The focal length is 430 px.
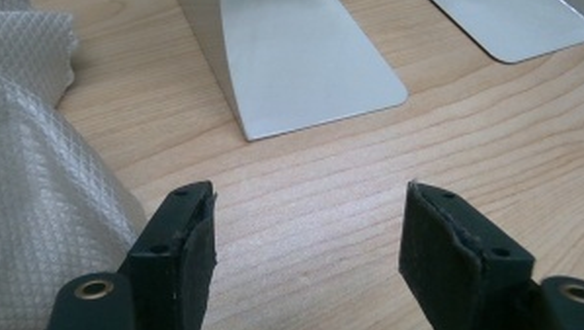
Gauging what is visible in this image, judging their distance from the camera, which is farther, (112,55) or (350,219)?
(112,55)

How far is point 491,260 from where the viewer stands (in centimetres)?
7.0

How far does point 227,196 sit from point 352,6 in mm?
145

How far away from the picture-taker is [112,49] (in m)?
0.197

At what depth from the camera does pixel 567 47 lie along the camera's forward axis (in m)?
0.251

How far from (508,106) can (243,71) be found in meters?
0.130

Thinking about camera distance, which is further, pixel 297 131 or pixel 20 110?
pixel 297 131

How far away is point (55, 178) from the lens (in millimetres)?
117

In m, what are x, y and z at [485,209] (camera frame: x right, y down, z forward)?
(0.077, 0.018, 0.174)

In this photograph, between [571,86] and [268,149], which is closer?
[268,149]

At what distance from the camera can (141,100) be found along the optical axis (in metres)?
0.180

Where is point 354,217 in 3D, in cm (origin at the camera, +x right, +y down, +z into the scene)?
(2.4, 2.0, 16.2)

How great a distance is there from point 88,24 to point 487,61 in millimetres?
204

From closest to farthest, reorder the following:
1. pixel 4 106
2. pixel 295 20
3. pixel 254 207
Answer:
pixel 4 106, pixel 254 207, pixel 295 20

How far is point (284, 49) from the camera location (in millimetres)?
213

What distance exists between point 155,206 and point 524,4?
25.1 cm

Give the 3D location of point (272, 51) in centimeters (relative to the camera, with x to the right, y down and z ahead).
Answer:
(-1.0, -5.5, 21.2)

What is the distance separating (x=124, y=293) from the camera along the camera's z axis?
6.4 cm

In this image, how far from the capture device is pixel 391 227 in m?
0.162

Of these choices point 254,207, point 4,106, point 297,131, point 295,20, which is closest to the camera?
point 4,106

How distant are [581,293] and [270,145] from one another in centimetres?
12.6

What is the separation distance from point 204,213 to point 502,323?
0.199 ft

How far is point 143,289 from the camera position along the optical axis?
69mm
